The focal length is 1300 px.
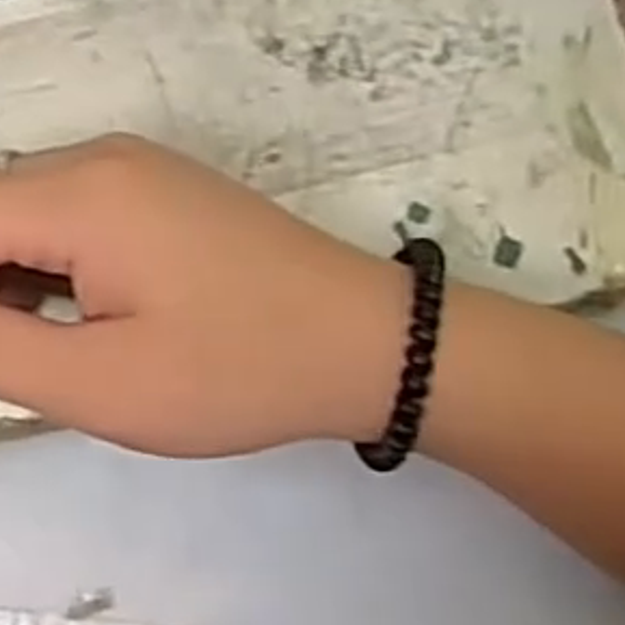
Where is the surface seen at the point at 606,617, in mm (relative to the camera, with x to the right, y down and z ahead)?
(72, 75, 333)

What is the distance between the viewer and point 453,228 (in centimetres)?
32.9

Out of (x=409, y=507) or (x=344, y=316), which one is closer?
(x=344, y=316)

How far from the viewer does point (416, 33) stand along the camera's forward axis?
33.3 centimetres

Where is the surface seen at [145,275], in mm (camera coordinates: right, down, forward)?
(-34, -8, 264)

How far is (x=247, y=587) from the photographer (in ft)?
1.10

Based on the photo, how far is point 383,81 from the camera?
33.1 cm

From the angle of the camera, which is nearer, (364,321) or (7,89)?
(364,321)

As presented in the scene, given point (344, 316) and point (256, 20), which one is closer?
point (344, 316)

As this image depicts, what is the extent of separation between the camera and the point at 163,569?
33.5 centimetres

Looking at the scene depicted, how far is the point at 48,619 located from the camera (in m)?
0.33

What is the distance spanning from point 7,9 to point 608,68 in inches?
6.08

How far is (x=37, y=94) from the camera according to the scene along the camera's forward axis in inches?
12.86

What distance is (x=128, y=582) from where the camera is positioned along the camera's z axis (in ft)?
1.10

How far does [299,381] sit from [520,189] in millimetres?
96

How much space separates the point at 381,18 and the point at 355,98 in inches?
0.88

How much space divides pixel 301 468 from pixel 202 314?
0.270 ft

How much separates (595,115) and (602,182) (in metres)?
0.02

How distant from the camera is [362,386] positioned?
26.7 cm

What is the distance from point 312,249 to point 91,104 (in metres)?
0.09

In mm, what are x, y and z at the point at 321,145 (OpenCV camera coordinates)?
(2, -42, 329)
